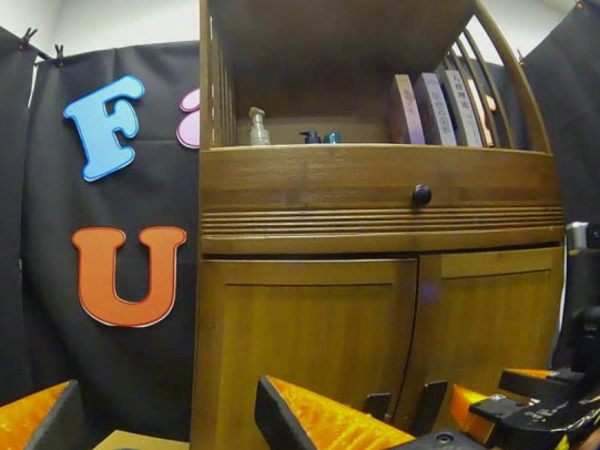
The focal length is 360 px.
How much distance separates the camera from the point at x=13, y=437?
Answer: 62 millimeters.
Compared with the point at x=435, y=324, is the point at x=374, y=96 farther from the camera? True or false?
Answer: True.
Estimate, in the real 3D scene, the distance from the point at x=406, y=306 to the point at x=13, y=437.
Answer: 427 millimeters.
